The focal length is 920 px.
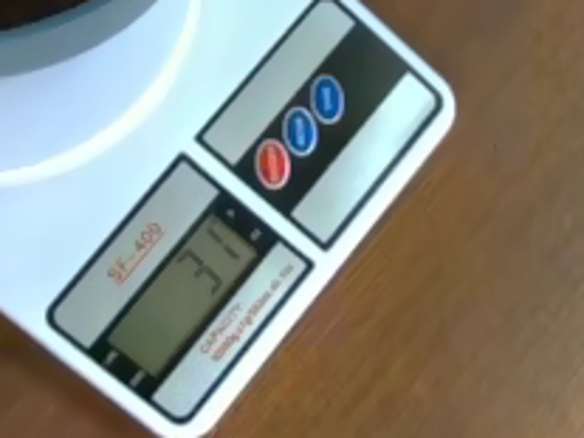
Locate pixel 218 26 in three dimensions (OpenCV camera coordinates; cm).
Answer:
(-2.3, -6.1, 30.8)

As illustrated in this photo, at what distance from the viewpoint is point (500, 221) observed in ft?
1.072

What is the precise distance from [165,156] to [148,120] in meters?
0.013

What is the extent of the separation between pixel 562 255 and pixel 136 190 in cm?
15.1

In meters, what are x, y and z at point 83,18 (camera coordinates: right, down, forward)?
(-0.048, -0.046, 0.221)

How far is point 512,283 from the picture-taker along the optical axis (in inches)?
12.68

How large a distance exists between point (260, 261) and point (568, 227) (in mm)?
115

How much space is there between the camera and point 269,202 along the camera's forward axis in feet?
0.989

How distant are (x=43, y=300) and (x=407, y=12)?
16.4 cm

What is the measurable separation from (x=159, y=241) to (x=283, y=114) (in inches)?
2.29

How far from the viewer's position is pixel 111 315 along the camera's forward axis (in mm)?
288

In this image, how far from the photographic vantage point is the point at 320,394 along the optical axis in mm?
308

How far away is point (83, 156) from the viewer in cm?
28.9

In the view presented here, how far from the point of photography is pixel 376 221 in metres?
0.322

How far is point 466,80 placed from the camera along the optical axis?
33.7cm

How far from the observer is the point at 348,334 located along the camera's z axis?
0.313m

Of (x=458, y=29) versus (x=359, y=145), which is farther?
(x=458, y=29)

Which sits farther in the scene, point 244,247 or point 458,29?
point 458,29

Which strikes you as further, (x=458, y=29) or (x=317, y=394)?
(x=458, y=29)

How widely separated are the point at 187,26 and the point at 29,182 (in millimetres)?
69

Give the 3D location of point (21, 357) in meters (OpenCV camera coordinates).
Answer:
(-0.088, 0.046, 0.302)
